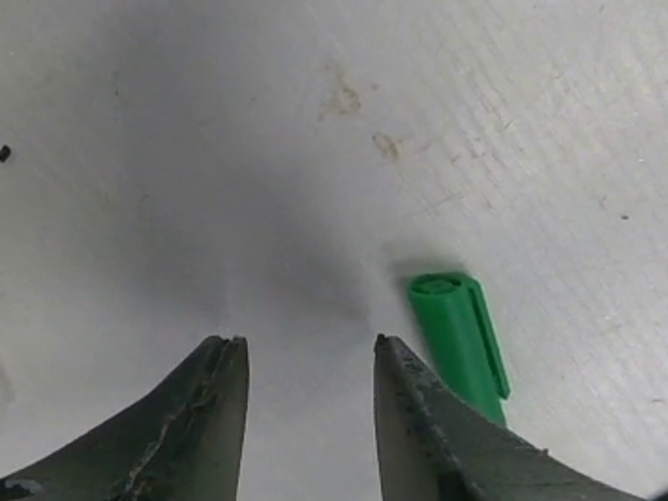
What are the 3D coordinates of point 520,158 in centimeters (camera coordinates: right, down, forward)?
(3.6, -1.8, 14.4)

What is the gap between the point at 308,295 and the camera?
6.19 inches

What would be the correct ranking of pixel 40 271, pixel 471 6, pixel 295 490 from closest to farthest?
pixel 471 6 → pixel 40 271 → pixel 295 490

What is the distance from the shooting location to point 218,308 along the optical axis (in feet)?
0.521

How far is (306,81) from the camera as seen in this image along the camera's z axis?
0.138 meters

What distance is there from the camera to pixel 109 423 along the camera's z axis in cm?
9.5

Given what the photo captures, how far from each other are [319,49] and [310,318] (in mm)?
57

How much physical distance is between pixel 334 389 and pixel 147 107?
7.4 centimetres

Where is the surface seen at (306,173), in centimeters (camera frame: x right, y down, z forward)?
(-0.5, -1.5, 14.6)

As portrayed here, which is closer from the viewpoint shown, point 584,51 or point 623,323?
point 584,51

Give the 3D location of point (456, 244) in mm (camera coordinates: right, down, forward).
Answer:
(25, -1, 152)

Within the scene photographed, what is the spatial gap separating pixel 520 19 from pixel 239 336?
0.272ft

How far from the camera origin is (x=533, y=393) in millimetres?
168

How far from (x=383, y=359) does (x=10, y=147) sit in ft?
0.275

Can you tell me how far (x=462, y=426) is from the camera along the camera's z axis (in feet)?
0.314

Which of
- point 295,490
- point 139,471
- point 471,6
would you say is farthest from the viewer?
point 295,490

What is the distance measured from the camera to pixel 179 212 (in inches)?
5.87

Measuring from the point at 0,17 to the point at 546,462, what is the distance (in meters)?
0.119

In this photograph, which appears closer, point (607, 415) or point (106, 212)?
point (106, 212)

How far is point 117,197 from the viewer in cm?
14.8

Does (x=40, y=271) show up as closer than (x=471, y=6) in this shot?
No

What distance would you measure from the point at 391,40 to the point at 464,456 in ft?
0.261

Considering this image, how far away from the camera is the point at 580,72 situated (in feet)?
0.449
